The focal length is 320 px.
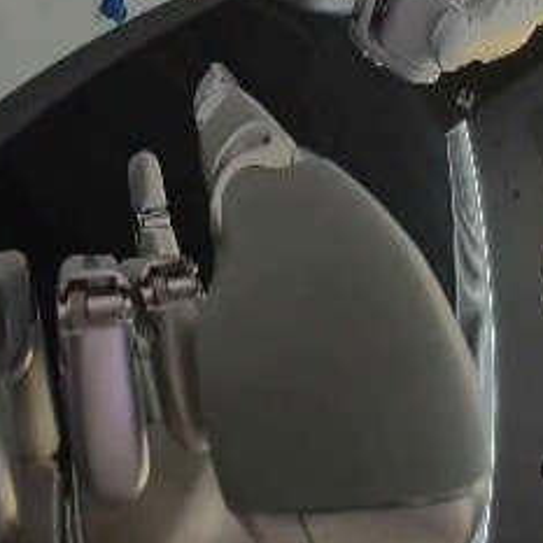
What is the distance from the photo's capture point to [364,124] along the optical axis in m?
1.467

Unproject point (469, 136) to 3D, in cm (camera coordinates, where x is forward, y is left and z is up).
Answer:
(230.8, -171.3, 86.1)

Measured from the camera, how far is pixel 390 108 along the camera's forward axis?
1763 millimetres

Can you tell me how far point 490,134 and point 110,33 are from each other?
2.782 meters

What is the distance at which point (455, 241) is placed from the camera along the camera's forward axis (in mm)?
1949

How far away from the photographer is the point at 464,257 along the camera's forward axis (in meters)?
1.856

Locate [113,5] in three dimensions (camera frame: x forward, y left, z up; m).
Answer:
(0.214, 0.138, 0.189)

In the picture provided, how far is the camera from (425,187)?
1.821 m

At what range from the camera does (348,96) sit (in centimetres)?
142.9

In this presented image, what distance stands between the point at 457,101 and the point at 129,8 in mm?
2858

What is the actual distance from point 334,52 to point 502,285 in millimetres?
1431

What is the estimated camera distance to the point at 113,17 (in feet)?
0.733

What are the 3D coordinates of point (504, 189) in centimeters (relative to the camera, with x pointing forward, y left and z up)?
(184.7, -163.4, 40.0)

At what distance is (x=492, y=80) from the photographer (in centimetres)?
217.1

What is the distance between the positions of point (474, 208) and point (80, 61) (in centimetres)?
239.0

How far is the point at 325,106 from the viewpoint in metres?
1.256
